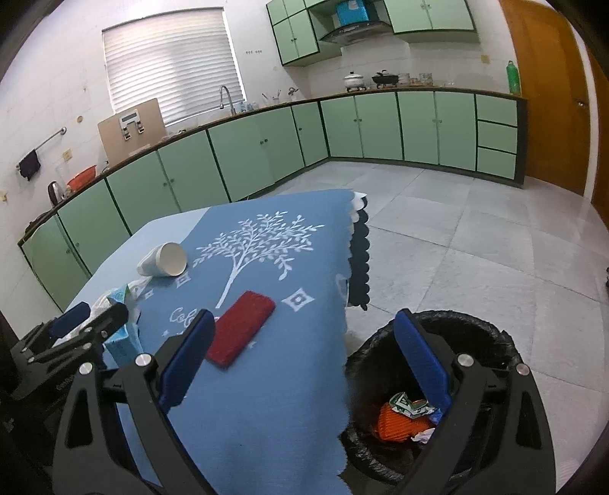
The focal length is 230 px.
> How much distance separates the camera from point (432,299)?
763 mm
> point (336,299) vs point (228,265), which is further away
Point (228,265)
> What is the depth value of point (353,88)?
2036 mm
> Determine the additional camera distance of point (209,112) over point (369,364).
1435 mm
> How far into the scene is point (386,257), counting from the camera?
1012 mm
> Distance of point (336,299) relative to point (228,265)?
159 mm
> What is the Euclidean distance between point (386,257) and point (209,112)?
2019 mm
